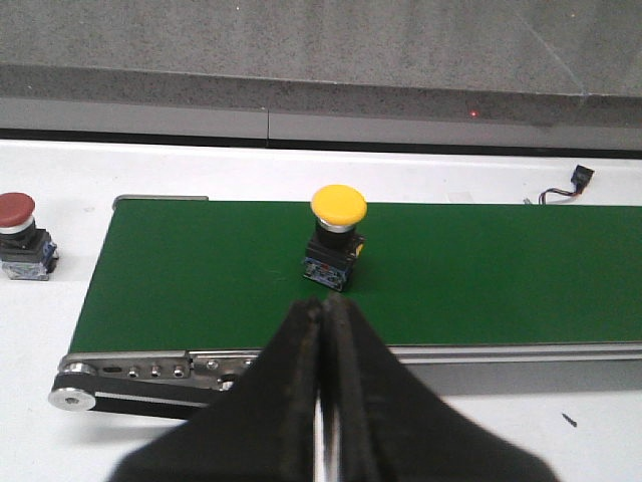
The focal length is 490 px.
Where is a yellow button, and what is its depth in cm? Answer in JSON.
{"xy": [339, 205], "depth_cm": 33.2}
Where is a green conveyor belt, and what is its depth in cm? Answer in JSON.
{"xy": [195, 275], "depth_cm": 37.3}
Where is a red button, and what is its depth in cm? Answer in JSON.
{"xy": [16, 205], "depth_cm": 40.1}
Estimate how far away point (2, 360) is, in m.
0.383
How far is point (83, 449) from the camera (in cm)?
34.2
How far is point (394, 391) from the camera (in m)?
0.076
